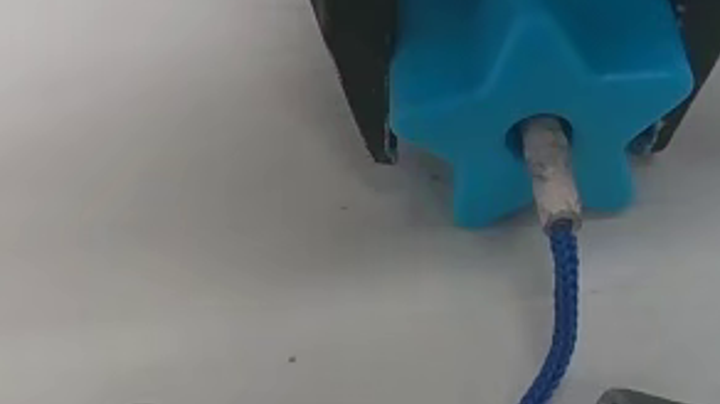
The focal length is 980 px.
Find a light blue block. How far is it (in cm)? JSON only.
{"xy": [538, 13], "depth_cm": 9.3}
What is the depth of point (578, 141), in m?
0.104
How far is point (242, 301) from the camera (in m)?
0.117
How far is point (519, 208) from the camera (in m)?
0.115
